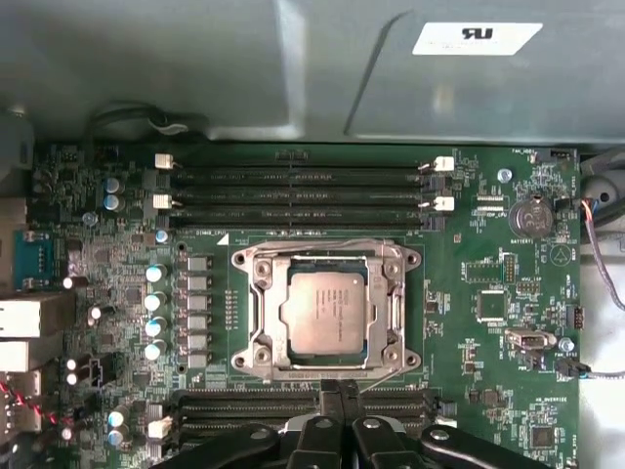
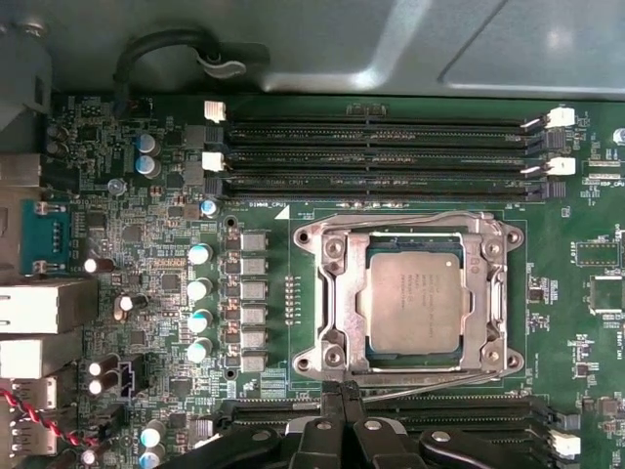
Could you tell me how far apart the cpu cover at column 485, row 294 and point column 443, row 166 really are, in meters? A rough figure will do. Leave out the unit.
0.06
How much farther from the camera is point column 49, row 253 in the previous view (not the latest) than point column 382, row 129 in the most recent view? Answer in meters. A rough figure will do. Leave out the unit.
0.04
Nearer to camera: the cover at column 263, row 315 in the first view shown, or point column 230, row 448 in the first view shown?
point column 230, row 448 in the first view shown
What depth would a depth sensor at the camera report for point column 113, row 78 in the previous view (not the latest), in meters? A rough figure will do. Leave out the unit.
0.14
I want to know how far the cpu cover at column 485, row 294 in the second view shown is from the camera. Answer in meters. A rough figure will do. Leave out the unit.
0.17
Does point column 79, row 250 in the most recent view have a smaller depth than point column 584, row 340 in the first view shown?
yes
